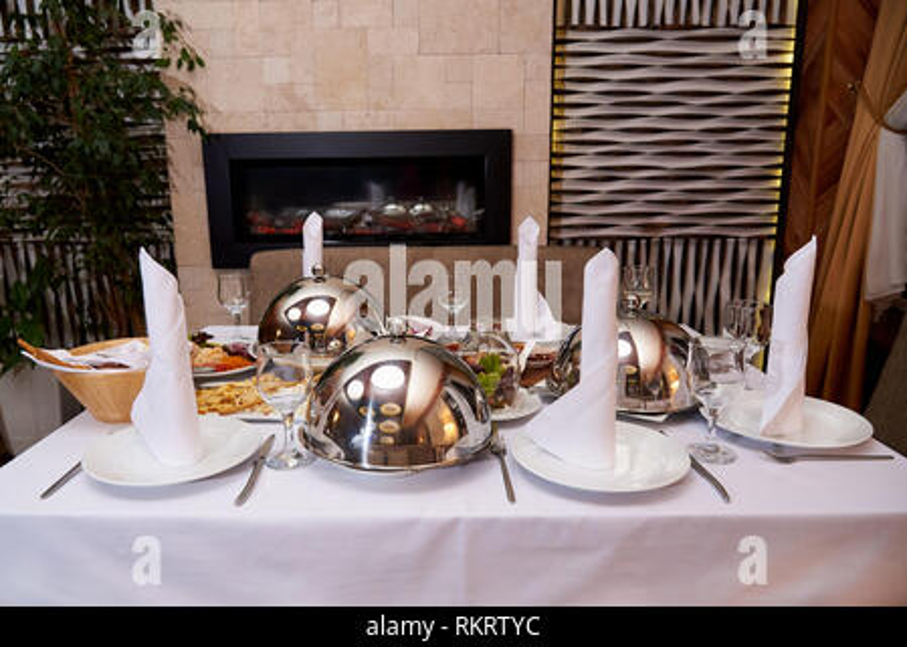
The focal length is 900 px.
the wine glass seen at <714, 389> grasp width: 0.07 meters
the silver dome cover seen at <396, 407> width: 0.24 meters
the white folded napkin seen at <596, 379> end-to-end length: 0.29 meters
the wine glass seen at <714, 389> major axis length: 0.18 meters
